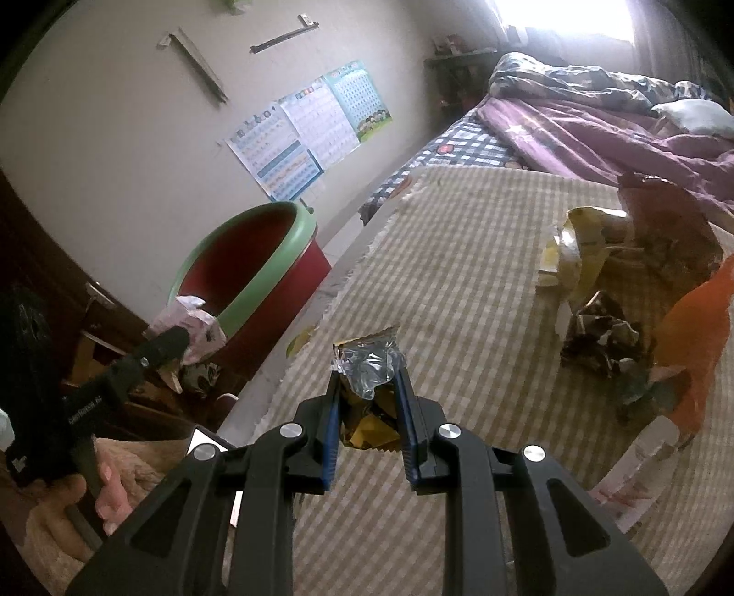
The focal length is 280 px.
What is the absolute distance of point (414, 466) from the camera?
0.069m

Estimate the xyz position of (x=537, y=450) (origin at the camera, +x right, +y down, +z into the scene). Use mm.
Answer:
(49, 41, 63)

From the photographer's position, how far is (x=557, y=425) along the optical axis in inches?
5.32

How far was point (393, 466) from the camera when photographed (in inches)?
6.56

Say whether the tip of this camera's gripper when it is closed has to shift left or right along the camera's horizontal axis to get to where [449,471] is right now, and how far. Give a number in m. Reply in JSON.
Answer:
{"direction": "right", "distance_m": 0.021}

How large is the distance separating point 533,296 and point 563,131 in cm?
108.4

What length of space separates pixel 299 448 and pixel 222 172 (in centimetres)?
158.4

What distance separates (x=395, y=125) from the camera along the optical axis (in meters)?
1.903

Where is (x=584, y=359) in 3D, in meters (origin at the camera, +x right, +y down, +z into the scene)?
(0.133, 0.031, 0.134)

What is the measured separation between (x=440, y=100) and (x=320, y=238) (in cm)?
188.2

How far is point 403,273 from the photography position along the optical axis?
0.262 m

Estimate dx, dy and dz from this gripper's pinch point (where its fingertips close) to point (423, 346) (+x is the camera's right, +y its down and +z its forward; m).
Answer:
(0.041, -0.008, 0.081)

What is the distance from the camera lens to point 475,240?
24.8 centimetres

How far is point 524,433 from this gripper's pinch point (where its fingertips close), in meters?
0.105

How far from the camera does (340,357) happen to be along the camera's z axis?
107 millimetres

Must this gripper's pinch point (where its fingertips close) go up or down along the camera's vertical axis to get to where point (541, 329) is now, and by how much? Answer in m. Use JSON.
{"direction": "up", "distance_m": 0.022}

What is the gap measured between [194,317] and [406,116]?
243.0cm

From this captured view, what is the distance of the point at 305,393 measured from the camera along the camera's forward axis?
0.229 m

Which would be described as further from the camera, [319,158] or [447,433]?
[319,158]

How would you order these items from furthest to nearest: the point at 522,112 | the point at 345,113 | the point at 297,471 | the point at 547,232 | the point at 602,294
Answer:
1. the point at 345,113
2. the point at 522,112
3. the point at 547,232
4. the point at 602,294
5. the point at 297,471

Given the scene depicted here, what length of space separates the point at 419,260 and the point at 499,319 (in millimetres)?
100

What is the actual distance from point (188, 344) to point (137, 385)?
1.95 inches

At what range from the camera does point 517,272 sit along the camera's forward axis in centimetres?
20.9

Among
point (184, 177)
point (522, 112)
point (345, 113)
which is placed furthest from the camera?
point (345, 113)

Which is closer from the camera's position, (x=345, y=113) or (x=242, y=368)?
(x=242, y=368)

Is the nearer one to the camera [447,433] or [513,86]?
[447,433]

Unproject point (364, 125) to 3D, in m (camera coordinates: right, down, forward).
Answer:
(-0.030, -1.317, 1.718)
